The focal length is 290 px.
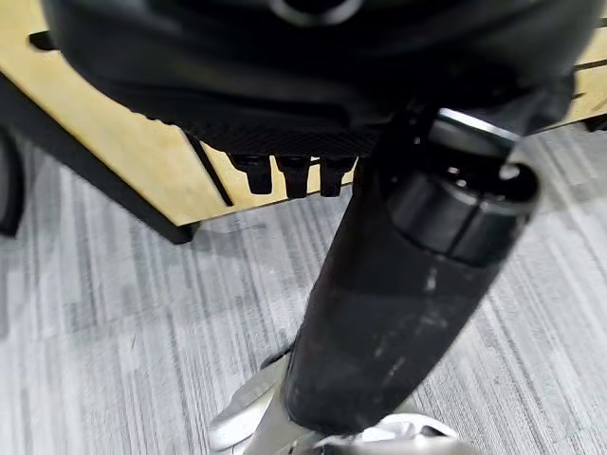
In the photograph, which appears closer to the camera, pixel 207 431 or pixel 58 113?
pixel 58 113

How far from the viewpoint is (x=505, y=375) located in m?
0.617

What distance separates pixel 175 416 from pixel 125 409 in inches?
3.96

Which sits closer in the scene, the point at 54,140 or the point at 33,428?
the point at 54,140

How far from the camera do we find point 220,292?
63.4 cm

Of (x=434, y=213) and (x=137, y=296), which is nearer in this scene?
(x=434, y=213)

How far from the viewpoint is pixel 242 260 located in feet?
2.153

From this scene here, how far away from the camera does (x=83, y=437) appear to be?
0.545 m

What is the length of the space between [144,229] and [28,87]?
1.488 feet

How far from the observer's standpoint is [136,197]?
1.514 feet

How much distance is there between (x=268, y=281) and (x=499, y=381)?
53.8cm

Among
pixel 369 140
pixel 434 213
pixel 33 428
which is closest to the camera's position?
pixel 434 213

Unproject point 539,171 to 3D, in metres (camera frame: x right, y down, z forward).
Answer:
(0.592, -0.188, 0.770)

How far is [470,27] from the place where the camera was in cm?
3.9

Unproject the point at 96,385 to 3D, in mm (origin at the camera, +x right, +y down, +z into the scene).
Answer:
(-443, 288, 572)

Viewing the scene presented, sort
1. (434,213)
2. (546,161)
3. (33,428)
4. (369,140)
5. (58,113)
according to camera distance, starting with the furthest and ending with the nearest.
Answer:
(546,161)
(33,428)
(58,113)
(369,140)
(434,213)

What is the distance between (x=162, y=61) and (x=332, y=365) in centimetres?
7.3

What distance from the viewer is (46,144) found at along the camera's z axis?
12.57 inches

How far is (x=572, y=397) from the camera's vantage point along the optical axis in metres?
0.609

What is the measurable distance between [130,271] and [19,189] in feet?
1.175

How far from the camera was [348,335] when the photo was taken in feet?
0.221

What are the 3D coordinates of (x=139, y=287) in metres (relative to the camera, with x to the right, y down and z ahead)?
(-0.392, 0.103, 0.632)

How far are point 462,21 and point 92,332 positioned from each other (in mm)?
779
